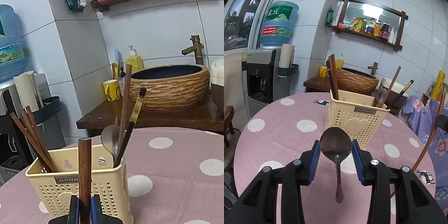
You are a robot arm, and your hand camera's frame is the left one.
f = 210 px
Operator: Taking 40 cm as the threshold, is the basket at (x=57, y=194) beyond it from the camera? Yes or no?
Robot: No
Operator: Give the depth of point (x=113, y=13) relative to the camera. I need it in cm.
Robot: About 113.5 cm
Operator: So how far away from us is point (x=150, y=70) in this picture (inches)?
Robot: About 41.0 in
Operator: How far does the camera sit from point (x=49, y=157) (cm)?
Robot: About 32.5 cm
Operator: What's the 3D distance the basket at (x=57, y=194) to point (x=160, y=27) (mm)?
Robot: About 1048 mm
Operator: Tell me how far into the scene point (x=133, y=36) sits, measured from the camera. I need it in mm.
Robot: About 1143 mm
